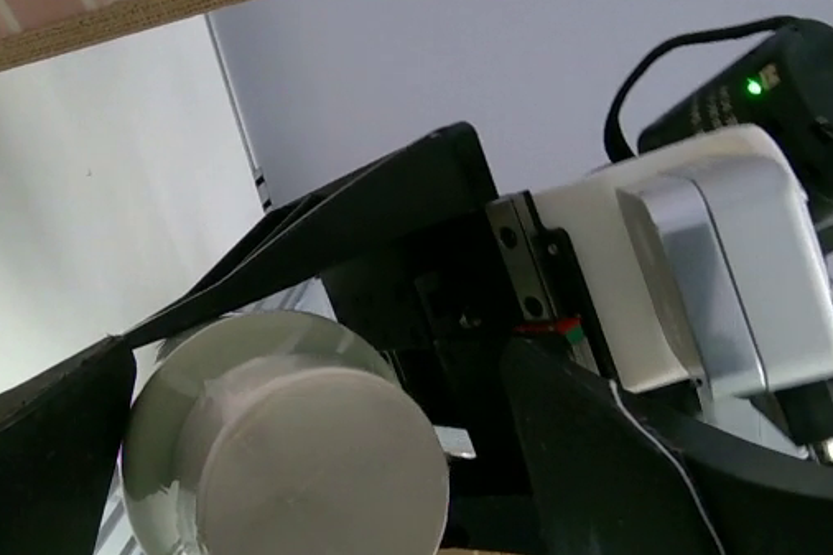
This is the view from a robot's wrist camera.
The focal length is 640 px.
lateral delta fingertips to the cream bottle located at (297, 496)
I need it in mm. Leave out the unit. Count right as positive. -4
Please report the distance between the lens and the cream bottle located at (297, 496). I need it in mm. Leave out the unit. 116
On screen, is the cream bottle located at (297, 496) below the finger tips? yes
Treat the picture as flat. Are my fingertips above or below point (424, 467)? above
